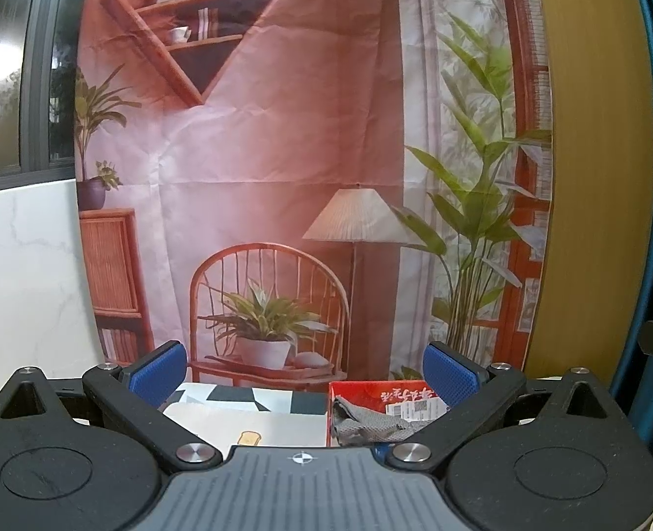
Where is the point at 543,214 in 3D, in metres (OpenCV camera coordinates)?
(0.517, -0.114, 0.751)

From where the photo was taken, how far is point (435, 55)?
2.226 feet

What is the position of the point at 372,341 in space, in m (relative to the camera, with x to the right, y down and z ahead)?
(0.113, 0.183, 0.869)

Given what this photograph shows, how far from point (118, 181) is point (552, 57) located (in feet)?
3.676

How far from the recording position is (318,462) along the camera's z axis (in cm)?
5.8

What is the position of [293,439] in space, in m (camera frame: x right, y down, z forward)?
(-0.056, 0.321, 0.618)

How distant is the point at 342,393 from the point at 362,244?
1.110 feet

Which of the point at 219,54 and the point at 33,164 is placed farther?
the point at 33,164

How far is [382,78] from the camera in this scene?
2.302 feet

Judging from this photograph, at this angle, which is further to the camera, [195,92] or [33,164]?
[33,164]

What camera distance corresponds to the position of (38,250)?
0.865m

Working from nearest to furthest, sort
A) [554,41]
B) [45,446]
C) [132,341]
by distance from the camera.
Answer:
1. [45,446]
2. [554,41]
3. [132,341]

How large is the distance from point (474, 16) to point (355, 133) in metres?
0.414

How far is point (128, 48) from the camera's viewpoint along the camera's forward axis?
2.259 ft

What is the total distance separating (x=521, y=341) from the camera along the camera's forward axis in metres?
0.835

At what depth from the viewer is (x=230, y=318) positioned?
87.2 centimetres

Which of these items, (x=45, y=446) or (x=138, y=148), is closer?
(x=45, y=446)

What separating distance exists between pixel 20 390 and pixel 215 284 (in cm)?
80.5

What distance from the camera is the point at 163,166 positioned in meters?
0.776

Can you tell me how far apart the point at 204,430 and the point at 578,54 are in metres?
1.199

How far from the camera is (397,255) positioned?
2.653 ft

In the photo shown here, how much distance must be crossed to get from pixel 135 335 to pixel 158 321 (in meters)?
0.091

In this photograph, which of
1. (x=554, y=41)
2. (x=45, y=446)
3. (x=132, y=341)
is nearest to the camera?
(x=45, y=446)
